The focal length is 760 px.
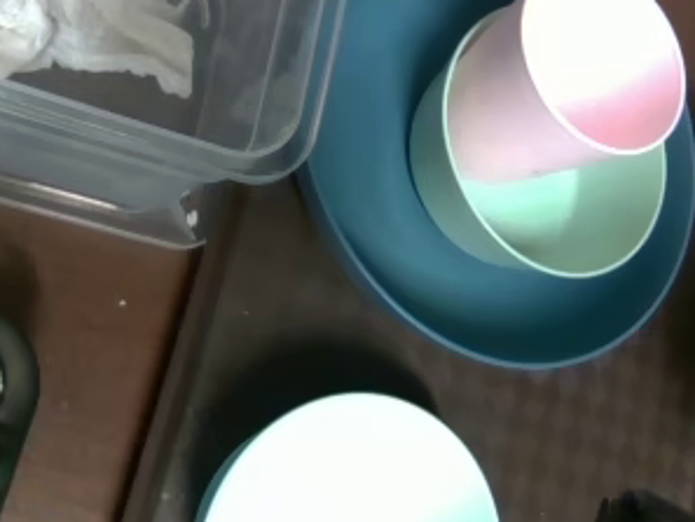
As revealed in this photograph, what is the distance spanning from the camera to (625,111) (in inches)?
12.55

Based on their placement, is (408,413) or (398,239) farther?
(398,239)

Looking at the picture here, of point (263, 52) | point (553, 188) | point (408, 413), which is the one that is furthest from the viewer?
point (553, 188)

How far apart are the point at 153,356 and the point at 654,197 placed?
23.0 centimetres

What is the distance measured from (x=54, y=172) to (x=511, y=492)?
24.5 centimetres

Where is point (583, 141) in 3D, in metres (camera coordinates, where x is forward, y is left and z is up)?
(0.295, -0.087, 0.044)

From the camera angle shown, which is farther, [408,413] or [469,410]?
[469,410]

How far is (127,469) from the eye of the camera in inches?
10.97

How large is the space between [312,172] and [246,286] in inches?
2.17

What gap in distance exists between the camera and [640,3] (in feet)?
1.007

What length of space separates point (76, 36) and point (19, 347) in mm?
115

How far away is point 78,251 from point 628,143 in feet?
0.706

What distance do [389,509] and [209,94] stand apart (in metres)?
0.183

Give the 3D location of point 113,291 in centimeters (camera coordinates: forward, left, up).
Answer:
(28.6, 9.1, -1.2)

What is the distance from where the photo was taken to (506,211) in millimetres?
365

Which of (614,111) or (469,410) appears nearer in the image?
(614,111)

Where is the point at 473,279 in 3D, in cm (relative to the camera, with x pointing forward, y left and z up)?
(35.5, -5.6, -0.9)

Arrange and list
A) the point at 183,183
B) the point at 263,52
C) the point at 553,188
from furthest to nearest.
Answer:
the point at 553,188
the point at 263,52
the point at 183,183

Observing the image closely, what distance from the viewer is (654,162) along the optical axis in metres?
0.356

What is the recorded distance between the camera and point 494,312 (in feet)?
1.141

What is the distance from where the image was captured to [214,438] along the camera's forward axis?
295 millimetres

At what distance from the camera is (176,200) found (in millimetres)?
285

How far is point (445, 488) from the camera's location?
30.5 centimetres
